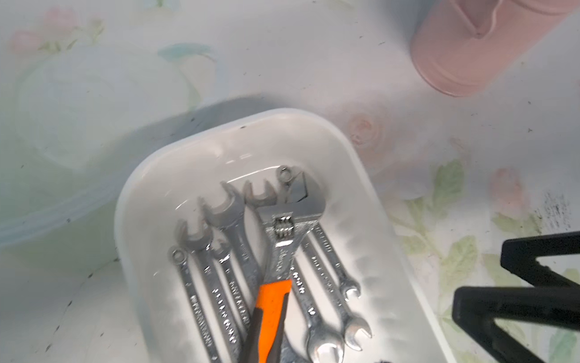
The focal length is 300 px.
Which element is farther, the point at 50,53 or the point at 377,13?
the point at 377,13

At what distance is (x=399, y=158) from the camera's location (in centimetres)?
29.1

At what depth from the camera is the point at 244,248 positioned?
24.1 centimetres

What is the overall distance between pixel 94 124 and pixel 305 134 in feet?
0.60

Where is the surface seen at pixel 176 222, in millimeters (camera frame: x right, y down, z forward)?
(-93, 32, 237)

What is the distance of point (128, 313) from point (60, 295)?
0.05 m

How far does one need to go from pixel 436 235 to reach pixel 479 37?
6.04 inches

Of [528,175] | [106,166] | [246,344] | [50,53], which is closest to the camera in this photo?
[246,344]

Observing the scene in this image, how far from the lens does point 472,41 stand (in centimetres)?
25.4

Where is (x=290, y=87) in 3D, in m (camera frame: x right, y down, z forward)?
(-0.001, -0.083, 0.293)

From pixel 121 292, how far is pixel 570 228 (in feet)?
1.35

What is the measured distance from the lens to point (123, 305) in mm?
218

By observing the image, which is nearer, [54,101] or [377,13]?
[54,101]

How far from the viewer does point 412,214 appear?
0.28 metres

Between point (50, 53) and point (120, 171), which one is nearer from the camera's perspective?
point (120, 171)

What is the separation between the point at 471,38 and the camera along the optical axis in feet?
0.83

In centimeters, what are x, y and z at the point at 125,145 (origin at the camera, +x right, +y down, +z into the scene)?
(-14.2, -2.8, 25.2)

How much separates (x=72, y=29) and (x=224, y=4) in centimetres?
14.3

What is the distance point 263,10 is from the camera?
314mm

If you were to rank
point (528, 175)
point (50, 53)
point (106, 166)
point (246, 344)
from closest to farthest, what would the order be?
point (246, 344), point (106, 166), point (50, 53), point (528, 175)

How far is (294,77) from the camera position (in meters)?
0.30

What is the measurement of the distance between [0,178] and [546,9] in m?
0.42

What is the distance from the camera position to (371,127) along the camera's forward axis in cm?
29.6
